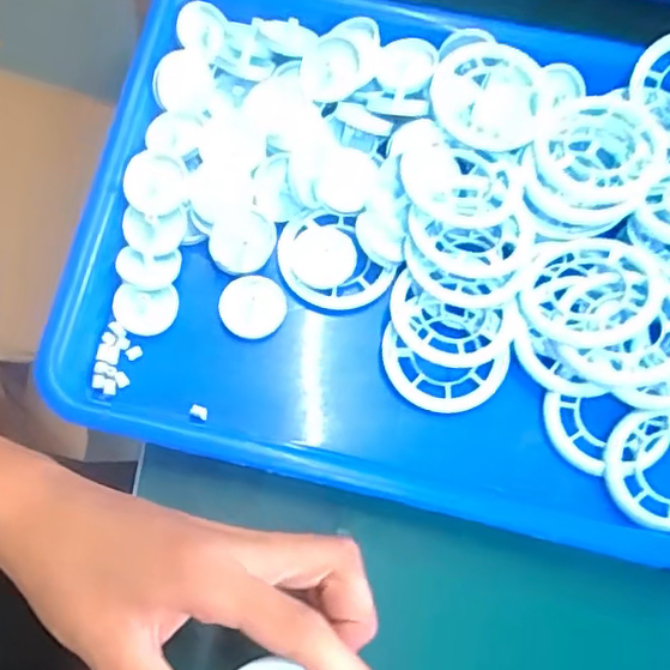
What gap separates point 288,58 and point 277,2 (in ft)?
0.108

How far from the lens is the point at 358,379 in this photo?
352 mm

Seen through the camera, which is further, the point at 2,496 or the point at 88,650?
the point at 2,496

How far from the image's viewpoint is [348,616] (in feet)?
0.874

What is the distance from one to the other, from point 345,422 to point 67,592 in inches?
6.02

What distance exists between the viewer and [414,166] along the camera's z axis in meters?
0.378

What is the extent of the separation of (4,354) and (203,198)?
1.340ft

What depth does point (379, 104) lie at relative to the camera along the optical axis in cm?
38.3

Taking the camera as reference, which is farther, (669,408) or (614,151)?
(614,151)

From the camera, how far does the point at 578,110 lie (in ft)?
1.290

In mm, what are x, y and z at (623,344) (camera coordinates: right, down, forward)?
(123, 7, 346)

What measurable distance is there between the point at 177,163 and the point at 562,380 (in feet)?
0.687

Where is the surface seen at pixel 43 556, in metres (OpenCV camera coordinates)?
(-0.109, 0.083, 0.247)

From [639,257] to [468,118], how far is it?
0.104 meters

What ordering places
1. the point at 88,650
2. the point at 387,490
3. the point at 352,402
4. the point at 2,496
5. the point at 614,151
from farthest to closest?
1. the point at 614,151
2. the point at 352,402
3. the point at 387,490
4. the point at 2,496
5. the point at 88,650

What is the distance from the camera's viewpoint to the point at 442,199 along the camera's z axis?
37.3 centimetres

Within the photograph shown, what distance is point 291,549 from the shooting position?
0.269 m

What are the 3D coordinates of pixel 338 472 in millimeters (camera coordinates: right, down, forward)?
(0, 61, 312)

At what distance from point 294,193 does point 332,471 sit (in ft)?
0.466

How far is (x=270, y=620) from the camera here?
0.240m

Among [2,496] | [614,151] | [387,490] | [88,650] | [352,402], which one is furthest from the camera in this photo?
[614,151]

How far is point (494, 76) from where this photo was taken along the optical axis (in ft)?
1.301

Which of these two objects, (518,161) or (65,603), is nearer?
(65,603)
